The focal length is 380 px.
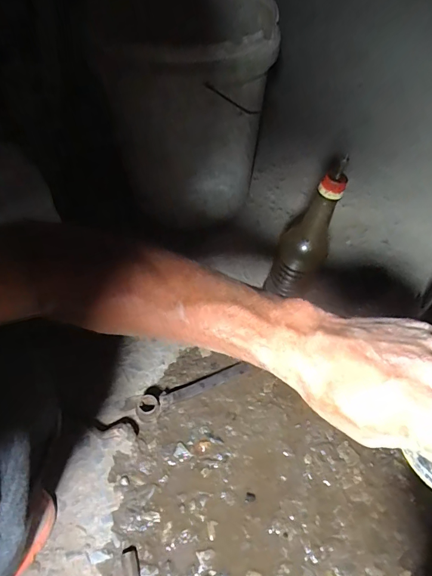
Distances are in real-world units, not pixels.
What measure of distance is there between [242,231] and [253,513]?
607 mm

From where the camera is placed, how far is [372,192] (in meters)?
0.969

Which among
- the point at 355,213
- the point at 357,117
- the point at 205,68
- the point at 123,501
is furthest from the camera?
the point at 357,117

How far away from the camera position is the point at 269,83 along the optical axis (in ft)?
4.104

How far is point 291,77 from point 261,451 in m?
1.204

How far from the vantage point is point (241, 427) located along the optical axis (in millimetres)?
600

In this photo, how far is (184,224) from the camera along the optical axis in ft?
2.961

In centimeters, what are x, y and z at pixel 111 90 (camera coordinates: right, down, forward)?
(-16.7, -31.5, 64.0)

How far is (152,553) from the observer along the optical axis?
0.496 m

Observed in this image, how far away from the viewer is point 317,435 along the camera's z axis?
1.947ft

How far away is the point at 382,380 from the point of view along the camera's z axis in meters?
0.221

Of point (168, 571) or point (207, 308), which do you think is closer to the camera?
point (207, 308)

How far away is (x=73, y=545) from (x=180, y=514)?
148 millimetres

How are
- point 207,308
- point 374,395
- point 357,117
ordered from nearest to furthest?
point 374,395, point 207,308, point 357,117

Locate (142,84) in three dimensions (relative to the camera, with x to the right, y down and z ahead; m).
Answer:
(-0.120, -0.331, 0.652)

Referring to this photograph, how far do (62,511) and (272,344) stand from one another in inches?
18.29

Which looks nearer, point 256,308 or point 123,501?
point 256,308

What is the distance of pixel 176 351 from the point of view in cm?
67.9

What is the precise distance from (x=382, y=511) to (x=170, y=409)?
13.77 inches

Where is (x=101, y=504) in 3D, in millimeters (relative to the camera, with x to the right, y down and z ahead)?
(-165, 310, 531)

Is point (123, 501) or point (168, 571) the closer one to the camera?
point (168, 571)

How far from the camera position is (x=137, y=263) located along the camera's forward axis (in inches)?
11.62

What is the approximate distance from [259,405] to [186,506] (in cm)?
18.8
